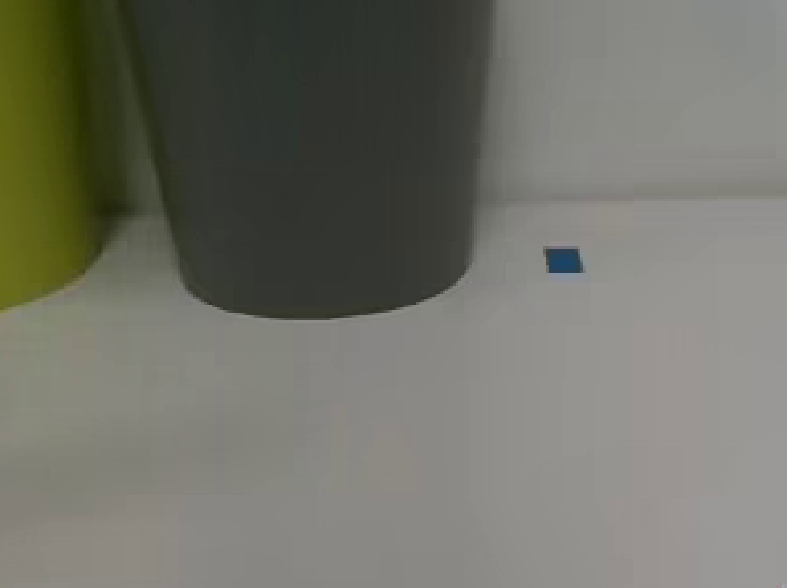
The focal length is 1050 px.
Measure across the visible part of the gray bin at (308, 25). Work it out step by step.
Real size ≈ 16.5 cm
Edge pixels: (133, 51), (488, 51)
Apparent size = 488 - 133 = 355 px
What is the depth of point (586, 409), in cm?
41.4
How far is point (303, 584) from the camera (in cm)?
31.8
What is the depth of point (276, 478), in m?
0.374
